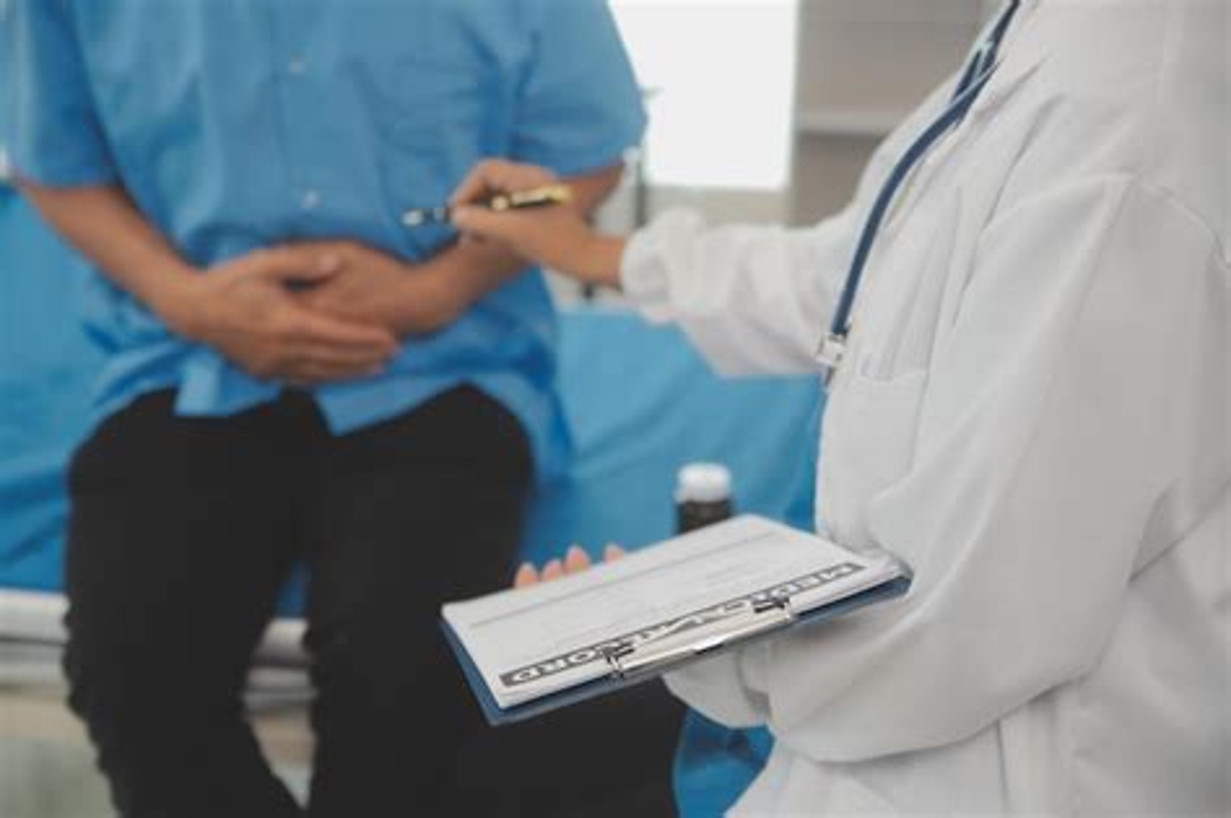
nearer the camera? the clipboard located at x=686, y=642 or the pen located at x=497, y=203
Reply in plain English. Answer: Out of the clipboard located at x=686, y=642 and the pen located at x=497, y=203, closest to the camera is the clipboard.
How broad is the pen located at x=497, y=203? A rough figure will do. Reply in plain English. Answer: Edge to edge, the pen located at x=497, y=203 spans 12 millimetres.
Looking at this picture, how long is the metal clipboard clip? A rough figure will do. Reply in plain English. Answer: Based on the photo, the length of the metal clipboard clip is estimated at 88 millimetres.
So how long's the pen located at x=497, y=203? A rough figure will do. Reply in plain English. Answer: The physical length of the pen located at x=497, y=203 comes to roughly 131 millimetres.
